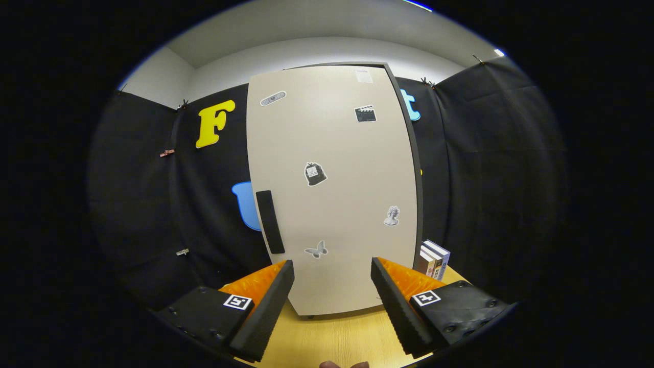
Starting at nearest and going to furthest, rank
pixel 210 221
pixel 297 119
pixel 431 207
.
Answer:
pixel 297 119 → pixel 210 221 → pixel 431 207

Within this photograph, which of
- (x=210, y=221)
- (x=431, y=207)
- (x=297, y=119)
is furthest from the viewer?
(x=431, y=207)

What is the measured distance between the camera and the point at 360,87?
0.290m

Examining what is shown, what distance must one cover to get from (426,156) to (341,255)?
35.68 inches

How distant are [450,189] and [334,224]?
39.90 inches

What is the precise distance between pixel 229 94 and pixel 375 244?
4.005 feet

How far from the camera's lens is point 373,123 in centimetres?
29.7

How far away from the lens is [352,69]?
0.285 meters

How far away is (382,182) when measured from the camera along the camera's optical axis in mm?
306

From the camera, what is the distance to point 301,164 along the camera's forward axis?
11.34 inches

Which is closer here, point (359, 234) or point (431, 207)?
point (359, 234)

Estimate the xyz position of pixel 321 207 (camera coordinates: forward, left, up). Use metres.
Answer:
(0.298, 0.016, -0.034)

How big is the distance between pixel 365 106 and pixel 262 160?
235mm

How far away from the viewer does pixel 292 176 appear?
0.288 metres

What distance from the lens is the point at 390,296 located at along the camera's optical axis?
86 mm

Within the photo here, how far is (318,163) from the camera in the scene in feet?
0.955

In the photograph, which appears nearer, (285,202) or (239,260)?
(285,202)

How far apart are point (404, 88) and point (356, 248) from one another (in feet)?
3.822

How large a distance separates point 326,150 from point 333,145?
1.6 cm

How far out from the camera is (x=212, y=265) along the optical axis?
64.9cm

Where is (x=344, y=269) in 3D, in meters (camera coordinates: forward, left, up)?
(0.318, -0.029, -0.192)

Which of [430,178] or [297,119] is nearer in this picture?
[297,119]

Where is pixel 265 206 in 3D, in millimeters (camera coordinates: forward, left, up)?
(283, 115, -32)
